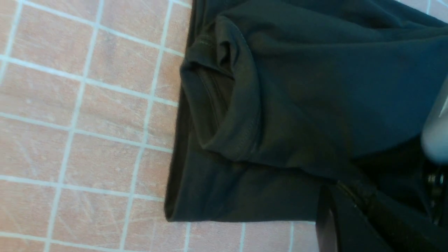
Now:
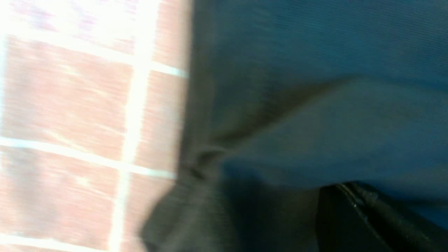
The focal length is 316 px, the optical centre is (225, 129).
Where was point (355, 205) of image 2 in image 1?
on the gripper
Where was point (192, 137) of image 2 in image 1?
[191, 39]
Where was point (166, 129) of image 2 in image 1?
[179, 33]
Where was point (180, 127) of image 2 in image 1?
[186, 33]
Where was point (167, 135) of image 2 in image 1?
[180, 36]
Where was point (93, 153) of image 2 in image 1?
[145, 40]
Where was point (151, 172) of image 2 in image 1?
[172, 54]
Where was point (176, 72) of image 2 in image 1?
[185, 8]
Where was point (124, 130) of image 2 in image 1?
[160, 31]
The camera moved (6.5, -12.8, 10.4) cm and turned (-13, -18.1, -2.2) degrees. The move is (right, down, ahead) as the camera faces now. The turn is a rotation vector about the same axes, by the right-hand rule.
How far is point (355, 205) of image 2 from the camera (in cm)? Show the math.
Same point in image 1: it moves with the camera, so can't triangulate
Estimated depth ≈ 9.9 cm
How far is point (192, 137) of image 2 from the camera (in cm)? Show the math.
Same point in image 1: (191, 39)
Lens distortion: small
Without the rotation = (191, 39) rotated by (13, 18.1, 2.2) degrees = (299, -48)
Disparity in y = -48 - 137 = -185 px
Pixels from centre = -48 - 129 = -177 px
Depth = (focal length · move down - pixels from centre · move ahead) / disparity = (316 · (-12.8) - (-177) · 10.4) / (-185) = (-4044.8 - (-1840.8)) / (-185) = -2204 / (-185) = 11.9 cm
